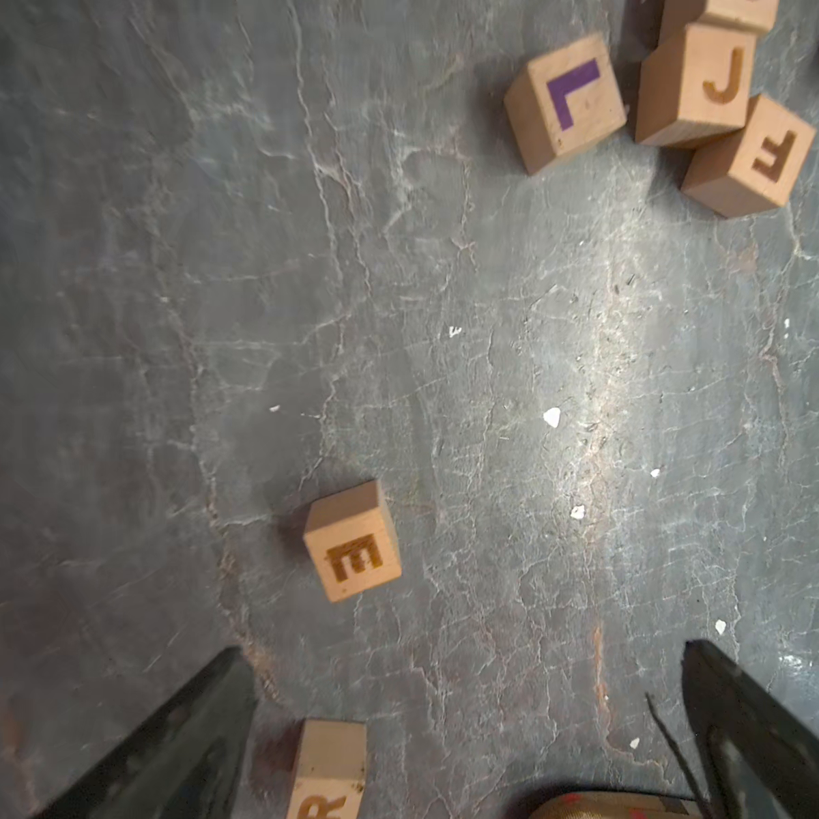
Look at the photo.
the light-wood letter block located at (561,100) horizontal side vs hand - right
the light-wood letter block located at (561,100) vertical misalignment, end effector frame - 0.105m up
